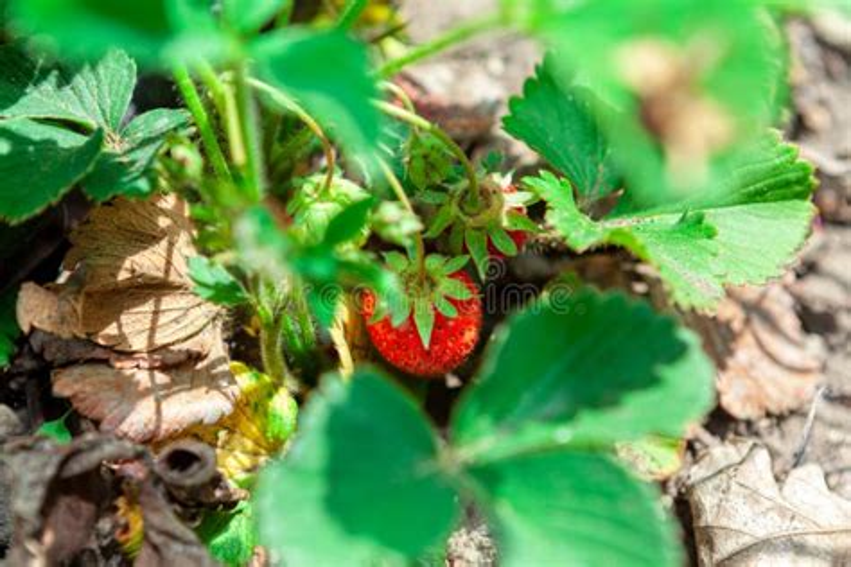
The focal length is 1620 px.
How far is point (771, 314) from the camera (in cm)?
43.4
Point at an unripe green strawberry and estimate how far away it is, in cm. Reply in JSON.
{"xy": [322, 207], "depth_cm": 35.1}
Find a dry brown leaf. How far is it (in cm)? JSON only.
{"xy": [133, 325], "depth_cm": 36.8}
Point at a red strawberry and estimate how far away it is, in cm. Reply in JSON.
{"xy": [442, 334], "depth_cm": 36.8}
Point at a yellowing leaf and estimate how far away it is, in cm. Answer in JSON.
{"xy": [252, 426], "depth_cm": 36.9}
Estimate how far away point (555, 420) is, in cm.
28.5
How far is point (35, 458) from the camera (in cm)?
31.4
